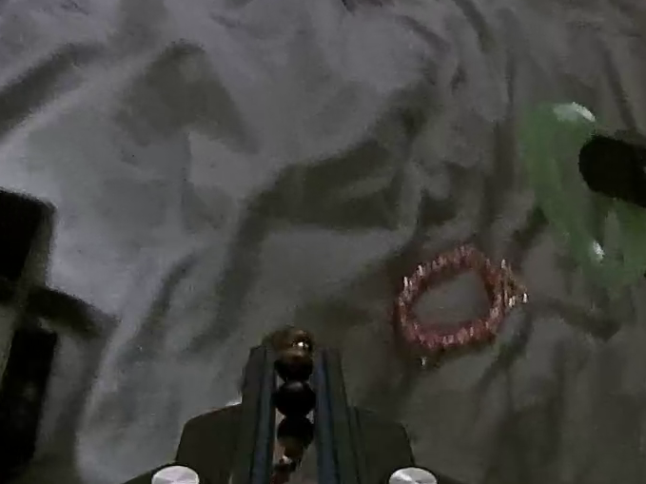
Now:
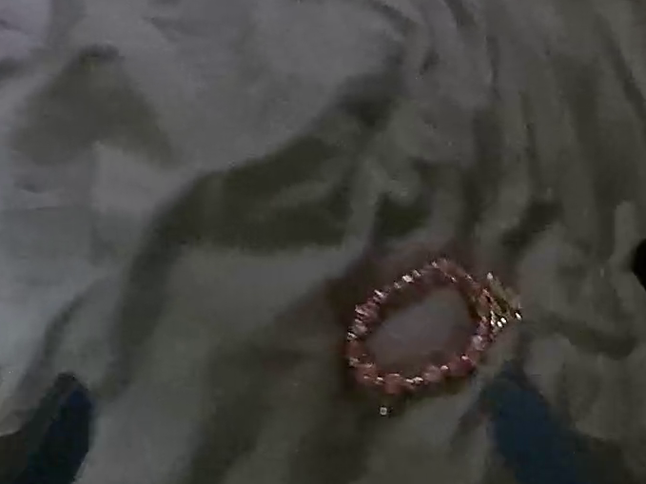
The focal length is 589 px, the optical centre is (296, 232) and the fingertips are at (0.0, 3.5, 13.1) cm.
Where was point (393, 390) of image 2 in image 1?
[432, 346]
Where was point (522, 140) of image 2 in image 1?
[532, 151]
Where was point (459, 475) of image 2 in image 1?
[481, 414]
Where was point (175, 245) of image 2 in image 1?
[266, 223]
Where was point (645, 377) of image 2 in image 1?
[625, 353]
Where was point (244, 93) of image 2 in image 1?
[309, 95]
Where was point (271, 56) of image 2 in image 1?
[332, 64]
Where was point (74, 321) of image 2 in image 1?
[184, 280]
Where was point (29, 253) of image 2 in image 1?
[130, 221]
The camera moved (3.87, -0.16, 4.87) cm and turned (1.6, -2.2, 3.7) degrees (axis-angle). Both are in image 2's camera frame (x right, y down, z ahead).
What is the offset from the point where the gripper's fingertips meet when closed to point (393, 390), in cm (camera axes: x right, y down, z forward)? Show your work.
Same point in image 1: (432, 346)
Lens distortion: small
Without the rotation = (432, 346) rotated by (-1.6, 2.2, -3.7) degrees = (465, 354)
Parallax in x = 465 - 393 = 72 px
Pixels from centre = 465 - 296 = 169 px
Depth = (focal length × move right - pixels from centre × move ahead) / parallax = (589 × 3.87 - 169 × 4.87) / 72 = (2279.43 - 823.03) / 72 = 1456.4 / 72 = 20.2 cm
Right of the camera ≈ 3.4 cm
Down from the camera ≈ 5.7 cm
From the fingertips = (right, down, depth) - fingertips = (3.4, 5.7, 20.2) - (0.0, 3.5, 13.1) = (3.4, 2.2, 7.1) cm
Would the fingertips close on that exact spot? no
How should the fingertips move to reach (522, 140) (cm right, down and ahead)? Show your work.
Same point in image 1: (532, 151)
Lens distortion: too large to triangulate
Depth ≈ 30.7 cm
Right of the camera ≈ 12.5 cm
Down from the camera ≈ -5.1 cm
From the fingertips = (right, down, depth) - fingertips = (12.5, -5.1, 30.7) - (0.0, 3.5, 13.1) = (12.5, -8.6, 17.6) cm
Would the fingertips close on that exact spot? no
